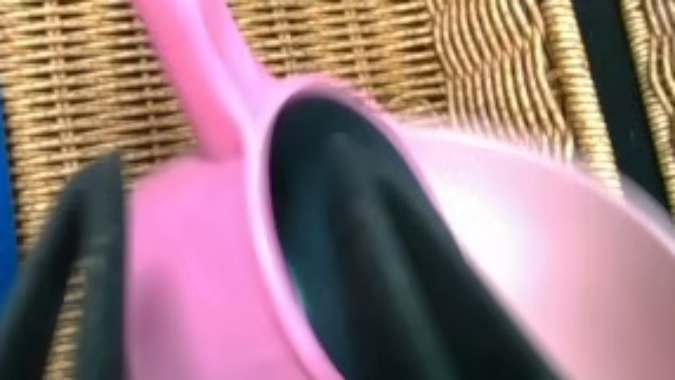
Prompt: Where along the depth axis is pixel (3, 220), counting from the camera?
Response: around 21.0 cm

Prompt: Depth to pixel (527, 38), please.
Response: around 27.9 cm

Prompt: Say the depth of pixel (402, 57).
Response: around 30.7 cm

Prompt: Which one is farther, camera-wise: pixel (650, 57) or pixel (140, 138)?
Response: pixel (650, 57)

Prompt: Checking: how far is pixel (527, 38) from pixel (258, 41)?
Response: around 9.2 cm

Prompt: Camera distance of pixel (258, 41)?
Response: around 28.3 cm

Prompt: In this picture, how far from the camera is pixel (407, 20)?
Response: around 31.0 cm

